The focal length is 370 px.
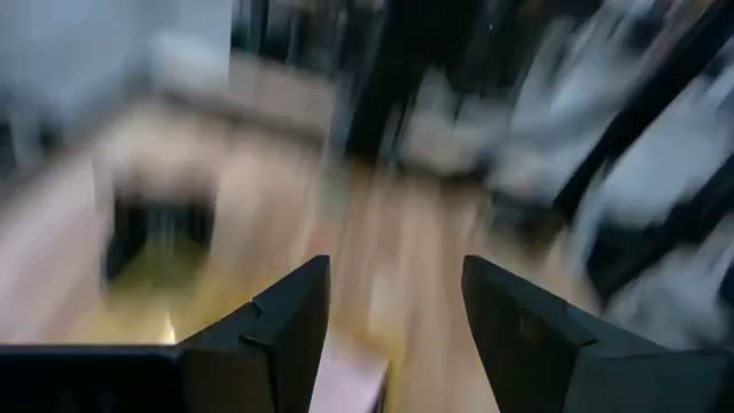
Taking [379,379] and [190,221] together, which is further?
[190,221]

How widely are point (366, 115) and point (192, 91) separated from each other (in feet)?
0.877

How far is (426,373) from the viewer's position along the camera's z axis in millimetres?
358

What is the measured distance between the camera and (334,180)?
0.510 meters

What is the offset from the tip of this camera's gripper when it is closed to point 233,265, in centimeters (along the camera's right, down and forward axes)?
(-15.0, 3.9, 27.1)

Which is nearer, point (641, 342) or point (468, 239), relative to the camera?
point (641, 342)

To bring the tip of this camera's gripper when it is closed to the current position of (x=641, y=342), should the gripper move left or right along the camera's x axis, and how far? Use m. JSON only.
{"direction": "right", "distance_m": 0.035}

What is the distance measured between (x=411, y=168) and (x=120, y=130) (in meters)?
0.397

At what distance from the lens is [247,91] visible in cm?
57.4

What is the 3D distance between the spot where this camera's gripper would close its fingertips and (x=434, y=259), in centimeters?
36.2

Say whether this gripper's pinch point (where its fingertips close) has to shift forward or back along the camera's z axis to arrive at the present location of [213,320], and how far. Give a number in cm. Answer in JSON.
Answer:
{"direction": "forward", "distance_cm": 22.8}

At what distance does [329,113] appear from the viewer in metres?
0.594

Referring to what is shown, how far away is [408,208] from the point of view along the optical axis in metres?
0.512

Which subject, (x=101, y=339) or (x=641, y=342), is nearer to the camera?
(x=641, y=342)

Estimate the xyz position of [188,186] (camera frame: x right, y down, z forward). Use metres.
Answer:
(-0.209, -0.027, 0.429)

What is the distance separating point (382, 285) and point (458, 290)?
0.094 m

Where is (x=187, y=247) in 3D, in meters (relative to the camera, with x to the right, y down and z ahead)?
(-0.187, 0.039, 0.380)

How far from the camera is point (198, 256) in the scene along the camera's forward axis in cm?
37.7

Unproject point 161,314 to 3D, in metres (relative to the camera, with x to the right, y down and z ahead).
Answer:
(-0.185, 0.094, 0.328)

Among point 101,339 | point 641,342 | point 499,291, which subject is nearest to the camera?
point 641,342

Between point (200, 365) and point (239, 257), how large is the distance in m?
0.371

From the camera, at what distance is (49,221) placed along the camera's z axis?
0.358m

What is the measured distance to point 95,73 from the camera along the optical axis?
0.510m

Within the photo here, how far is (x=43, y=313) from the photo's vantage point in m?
0.303

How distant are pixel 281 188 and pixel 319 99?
0.210 meters

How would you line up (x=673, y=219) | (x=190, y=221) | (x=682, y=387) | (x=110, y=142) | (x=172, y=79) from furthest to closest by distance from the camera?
(x=673, y=219) > (x=172, y=79) > (x=110, y=142) > (x=190, y=221) > (x=682, y=387)

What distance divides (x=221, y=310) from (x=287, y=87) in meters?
0.395
